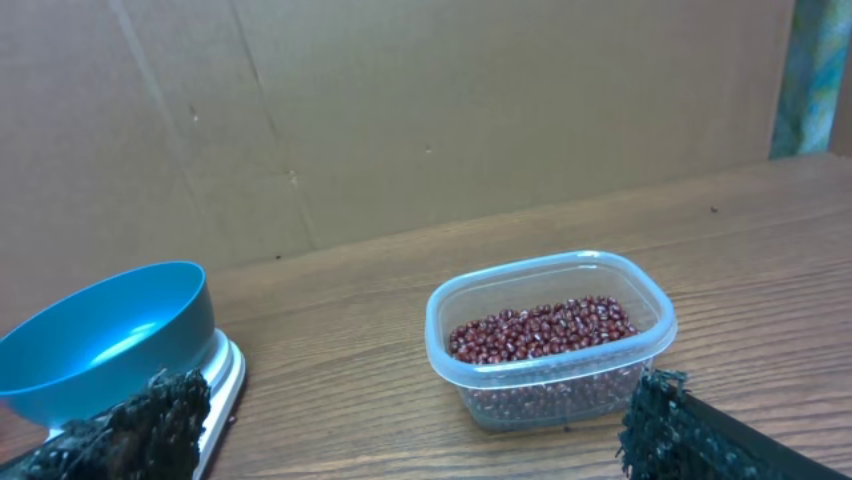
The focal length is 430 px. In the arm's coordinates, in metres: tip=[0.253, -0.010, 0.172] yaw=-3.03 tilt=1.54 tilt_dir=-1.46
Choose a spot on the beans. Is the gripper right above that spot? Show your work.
Beans: at (546, 331)
Spot straight below the gripper: below the picture
Gap right in the picture: about 0.063 m
Gap up in the picture: about 0.182 m
Picture right, in the arm's axes = (cos(yaw), sin(yaw)) = (cos(-3.03), sin(-3.03)) = (-0.994, -0.111)
Picture up, in the arm's axes = (-sin(yaw), cos(yaw)) = (0.111, -0.994)
Move = gap right * picture right + gap up * picture up = 0.063 * (-0.994, -0.111) + 0.182 * (0.111, -0.994) = (-0.042, -0.188) m
Target = tip + move = (0.253, -0.010) + (-0.042, -0.188) = (0.211, -0.198) m
Distance to move = sqrt((-0.042)^2 + (-0.188)^2) = 0.193 m
Lined up (within 0.02 m)? 0.193 >= 0.02, so no
